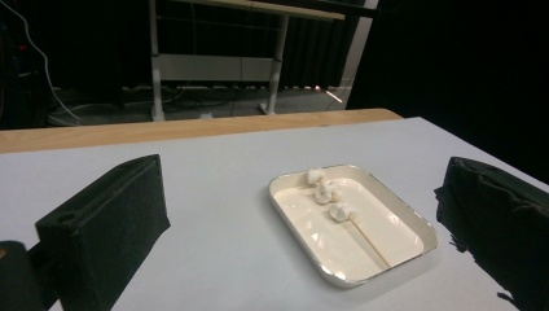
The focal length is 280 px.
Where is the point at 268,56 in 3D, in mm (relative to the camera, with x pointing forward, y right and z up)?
(1995, -42, 706)

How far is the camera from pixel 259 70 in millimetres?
1837

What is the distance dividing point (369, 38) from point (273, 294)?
4.650 ft

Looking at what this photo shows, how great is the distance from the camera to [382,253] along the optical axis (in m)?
0.285

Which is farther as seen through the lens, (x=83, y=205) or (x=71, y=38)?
(x=71, y=38)

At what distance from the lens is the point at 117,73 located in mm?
1467

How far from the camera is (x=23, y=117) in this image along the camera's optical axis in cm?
118.0

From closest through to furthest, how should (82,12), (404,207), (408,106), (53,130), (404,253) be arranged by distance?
(404,253), (404,207), (53,130), (408,106), (82,12)

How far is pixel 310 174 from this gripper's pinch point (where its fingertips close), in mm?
246

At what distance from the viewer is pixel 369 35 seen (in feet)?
4.510

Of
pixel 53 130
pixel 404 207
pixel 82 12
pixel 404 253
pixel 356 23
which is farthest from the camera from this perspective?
pixel 356 23

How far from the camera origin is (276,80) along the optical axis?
185.5cm

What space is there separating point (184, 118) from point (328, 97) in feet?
4.203

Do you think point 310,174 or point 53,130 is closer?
point 310,174

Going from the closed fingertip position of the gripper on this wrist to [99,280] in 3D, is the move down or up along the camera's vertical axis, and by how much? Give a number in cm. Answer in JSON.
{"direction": "down", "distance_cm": 2.0}

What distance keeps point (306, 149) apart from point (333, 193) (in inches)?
4.71

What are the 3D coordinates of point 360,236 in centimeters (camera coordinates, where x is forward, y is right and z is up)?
(30.2, 9.3, -8.7)

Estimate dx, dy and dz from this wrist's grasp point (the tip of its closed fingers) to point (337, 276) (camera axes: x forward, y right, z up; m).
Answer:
(0.122, 0.043, -0.094)

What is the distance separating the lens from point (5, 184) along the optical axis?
0.287 m

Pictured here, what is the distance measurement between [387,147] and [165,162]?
36.8cm

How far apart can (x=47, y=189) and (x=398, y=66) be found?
1.250 metres

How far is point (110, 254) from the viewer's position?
6.4cm

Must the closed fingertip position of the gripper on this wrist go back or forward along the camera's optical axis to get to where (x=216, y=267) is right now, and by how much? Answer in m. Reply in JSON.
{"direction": "forward", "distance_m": 0.132}

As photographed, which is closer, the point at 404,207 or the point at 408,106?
the point at 404,207

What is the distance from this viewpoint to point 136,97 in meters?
1.859

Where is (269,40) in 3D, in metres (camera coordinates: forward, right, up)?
(1.948, -0.032, 0.798)

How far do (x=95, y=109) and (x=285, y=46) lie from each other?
1421mm
